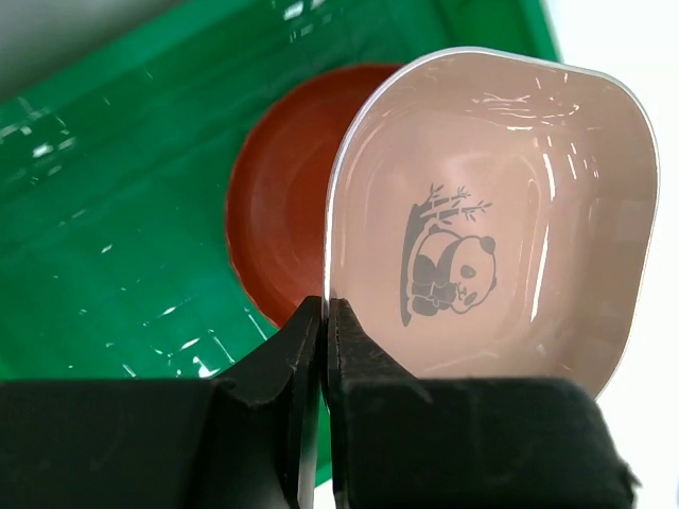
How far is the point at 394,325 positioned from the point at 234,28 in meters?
0.17

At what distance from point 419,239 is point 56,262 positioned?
209 millimetres

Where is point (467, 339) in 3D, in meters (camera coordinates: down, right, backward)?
(0.040, 0.062, -0.206)

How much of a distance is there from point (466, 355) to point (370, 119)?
0.12 metres

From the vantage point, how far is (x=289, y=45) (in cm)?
23.1

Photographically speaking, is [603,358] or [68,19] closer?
[603,358]

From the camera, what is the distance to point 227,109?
9.24 inches

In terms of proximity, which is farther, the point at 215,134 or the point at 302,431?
the point at 215,134

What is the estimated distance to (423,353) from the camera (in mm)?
204

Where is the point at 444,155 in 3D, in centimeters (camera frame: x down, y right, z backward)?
(-4.7, 4.6, -18.6)

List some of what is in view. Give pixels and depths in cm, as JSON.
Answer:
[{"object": "brownish-pink dish", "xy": [488, 212], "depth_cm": 19.5}, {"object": "plastic bin", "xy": [106, 212], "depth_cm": 23.8}, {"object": "red-brown plate", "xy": [278, 228], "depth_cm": 24.1}]

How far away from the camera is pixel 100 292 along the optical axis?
0.818 ft

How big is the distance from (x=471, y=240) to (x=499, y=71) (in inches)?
2.92

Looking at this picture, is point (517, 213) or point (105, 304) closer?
point (517, 213)

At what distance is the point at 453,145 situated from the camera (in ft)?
0.61

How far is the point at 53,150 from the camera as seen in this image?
8.81 inches

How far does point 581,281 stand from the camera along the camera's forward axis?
206 millimetres

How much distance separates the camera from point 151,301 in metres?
0.26
